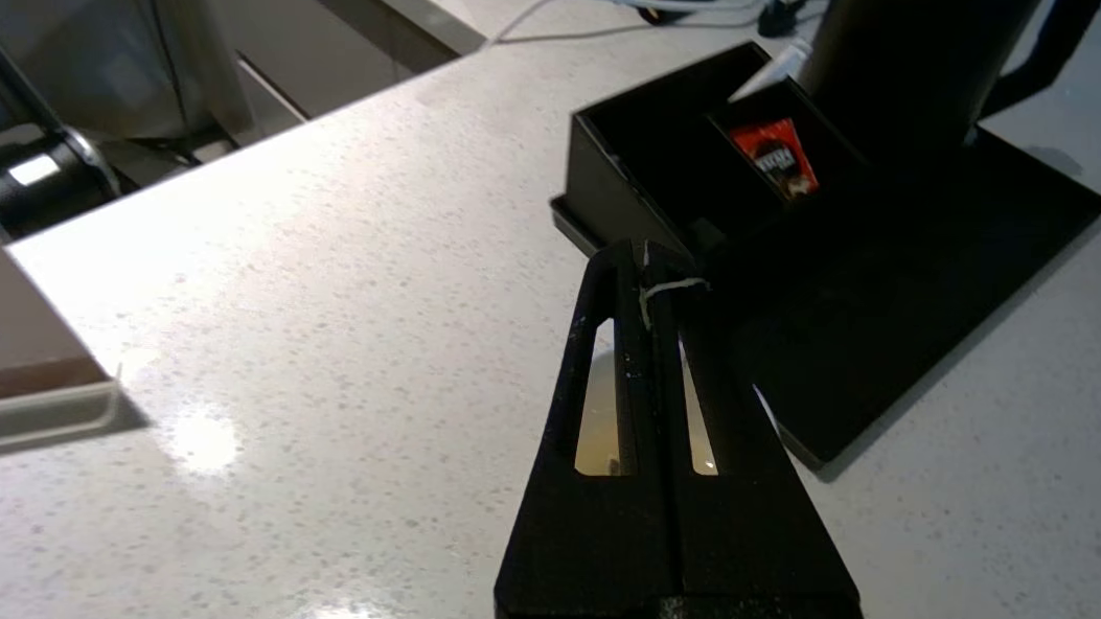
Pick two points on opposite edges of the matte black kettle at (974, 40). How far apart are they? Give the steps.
True size ~ 18.2 cm
Edge pixels: (815, 40), (1079, 40)
Size in the image = 1079 - 815 = 264 px
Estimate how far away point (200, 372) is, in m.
0.376
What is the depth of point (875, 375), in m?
0.404
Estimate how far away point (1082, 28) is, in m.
0.455
